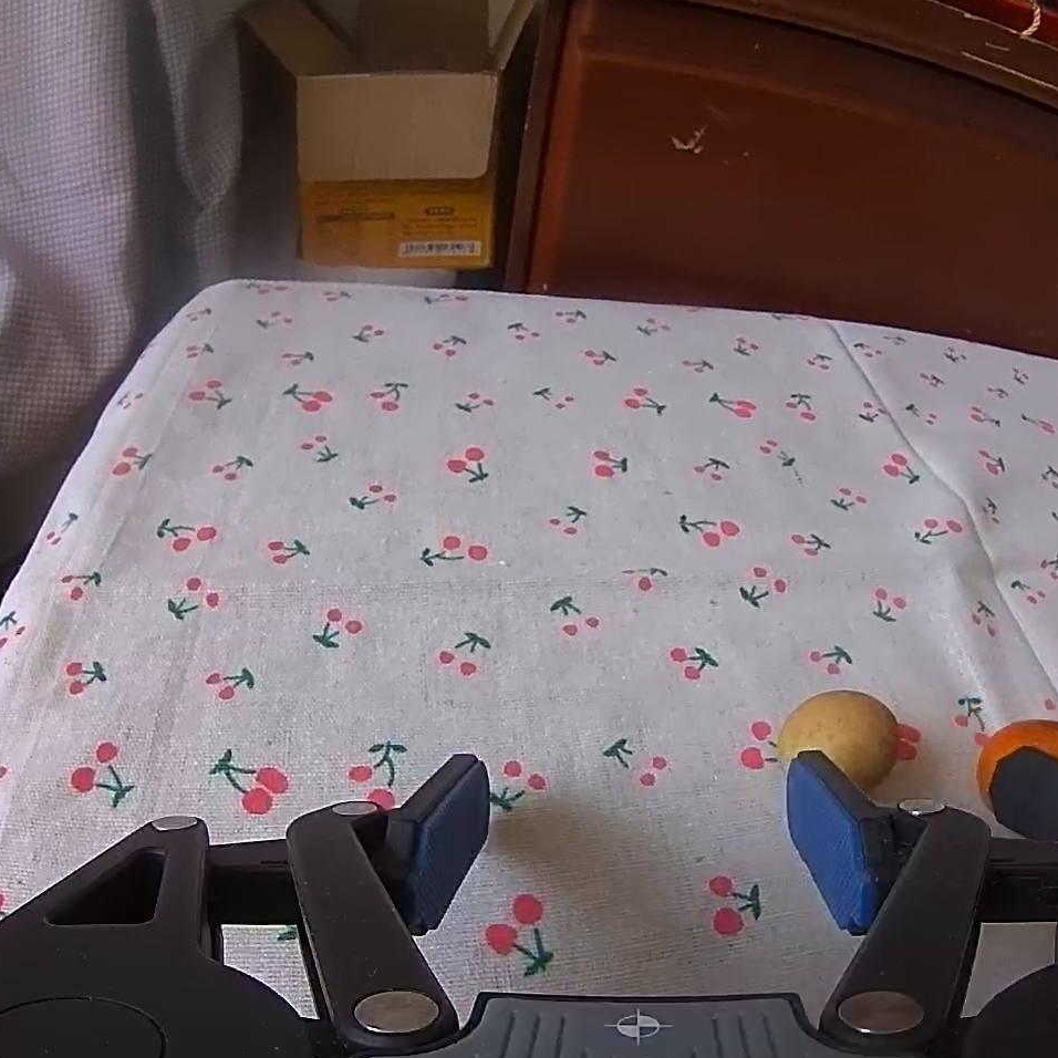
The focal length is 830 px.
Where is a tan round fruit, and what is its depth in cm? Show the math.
Location: (851, 727)
Endpoints: (789, 715), (896, 753)
Size in the image = √((896 - 789)² + (753 - 715)²) = 114 px
Actual size ≈ 2.6 cm
Distance from the camera = focal length · actual size / size in the image = 830 · 2.6 / 114 = 18.9 cm
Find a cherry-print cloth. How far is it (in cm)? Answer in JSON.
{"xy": [353, 538], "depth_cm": 22.0}
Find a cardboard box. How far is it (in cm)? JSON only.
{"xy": [396, 103], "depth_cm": 41.1}
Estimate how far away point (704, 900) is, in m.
0.16
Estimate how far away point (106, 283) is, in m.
0.35
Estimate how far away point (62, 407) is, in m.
0.35
